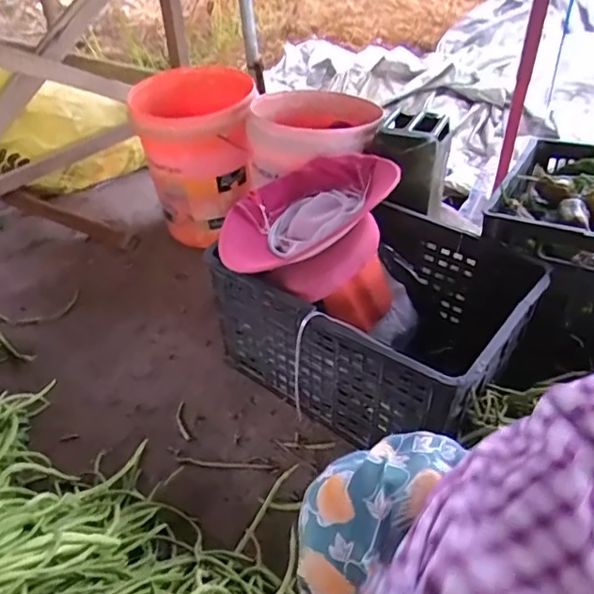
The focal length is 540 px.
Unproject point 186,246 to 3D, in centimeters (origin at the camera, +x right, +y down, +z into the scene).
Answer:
(-29.7, -13.5, 145.7)

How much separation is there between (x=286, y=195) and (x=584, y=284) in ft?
1.928

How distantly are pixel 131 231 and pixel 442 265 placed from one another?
84.1 centimetres

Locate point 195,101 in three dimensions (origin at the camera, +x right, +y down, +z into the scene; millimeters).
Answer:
(-259, -500, 1391)

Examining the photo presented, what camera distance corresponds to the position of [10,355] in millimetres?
1141

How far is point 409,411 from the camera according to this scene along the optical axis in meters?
0.818

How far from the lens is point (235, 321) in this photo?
994 mm

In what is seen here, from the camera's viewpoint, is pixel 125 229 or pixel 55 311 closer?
pixel 55 311

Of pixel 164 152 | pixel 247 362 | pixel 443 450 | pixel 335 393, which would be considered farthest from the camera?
pixel 164 152

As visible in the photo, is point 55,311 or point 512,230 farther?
point 55,311

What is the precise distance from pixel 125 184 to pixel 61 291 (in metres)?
0.560

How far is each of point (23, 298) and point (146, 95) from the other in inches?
21.80

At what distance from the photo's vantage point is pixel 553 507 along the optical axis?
268 millimetres

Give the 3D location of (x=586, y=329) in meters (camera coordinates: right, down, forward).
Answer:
(0.558, 0.062, 1.043)

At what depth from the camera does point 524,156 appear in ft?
4.763

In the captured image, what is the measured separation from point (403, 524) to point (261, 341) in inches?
25.67

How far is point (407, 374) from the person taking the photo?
768mm

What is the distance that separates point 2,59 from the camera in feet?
4.372

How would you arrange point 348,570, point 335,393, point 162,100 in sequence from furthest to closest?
1. point 162,100
2. point 335,393
3. point 348,570

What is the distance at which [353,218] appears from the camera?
90.8 cm

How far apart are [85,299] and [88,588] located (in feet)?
2.666

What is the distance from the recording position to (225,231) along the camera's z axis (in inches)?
37.42
